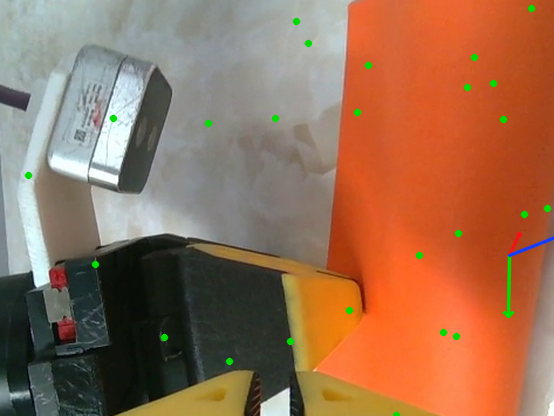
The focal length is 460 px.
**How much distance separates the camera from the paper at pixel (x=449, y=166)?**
Roughly 5.1 inches from the viewpoint.

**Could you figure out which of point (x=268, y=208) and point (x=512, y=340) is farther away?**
Point (x=268, y=208), I'd say.

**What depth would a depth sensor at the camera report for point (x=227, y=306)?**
It's roughly 5.7 inches from the lens.

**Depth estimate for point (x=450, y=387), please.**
Its depth is about 5.4 inches.

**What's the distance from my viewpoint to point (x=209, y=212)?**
I'd estimate 9.6 inches.

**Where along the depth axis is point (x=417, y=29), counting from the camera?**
It's 5.2 inches away.

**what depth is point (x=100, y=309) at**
4.7 inches or so.

